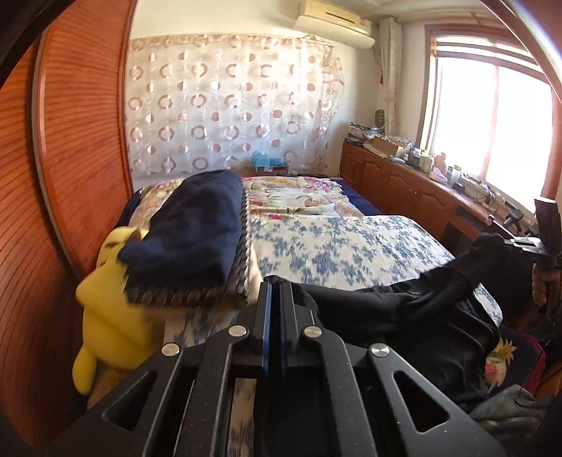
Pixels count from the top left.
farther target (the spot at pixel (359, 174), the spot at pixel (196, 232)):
The spot at pixel (359, 174).
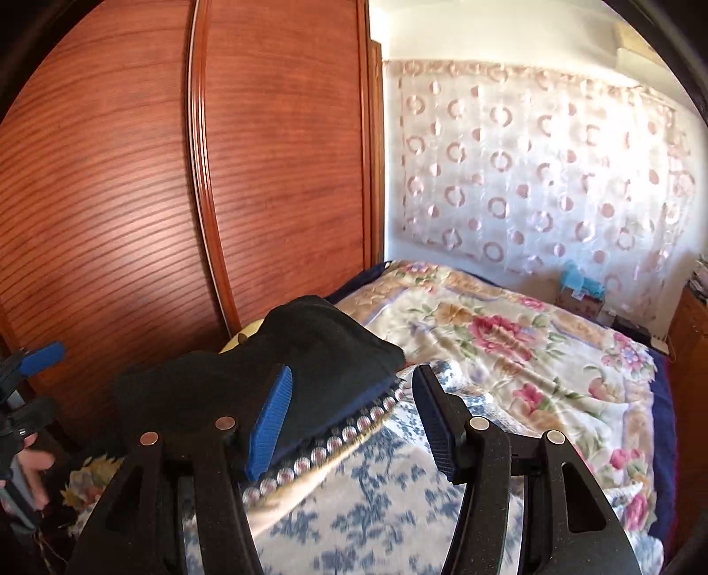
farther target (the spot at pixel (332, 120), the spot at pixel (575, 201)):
The spot at pixel (575, 201).
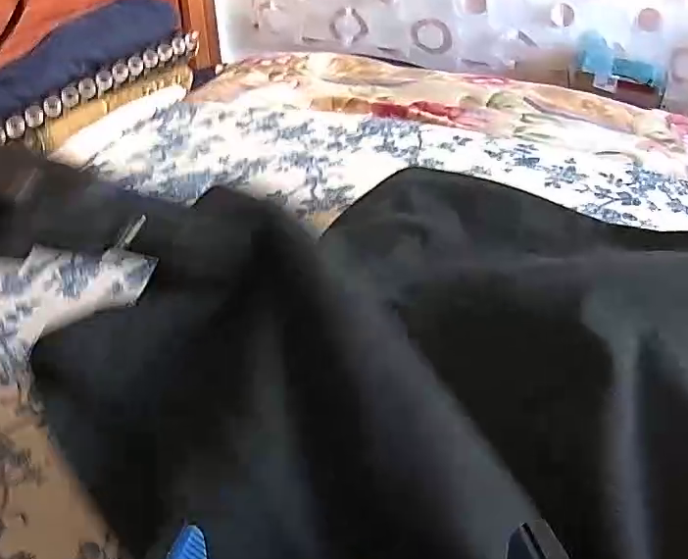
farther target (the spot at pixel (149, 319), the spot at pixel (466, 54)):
The spot at pixel (466, 54).
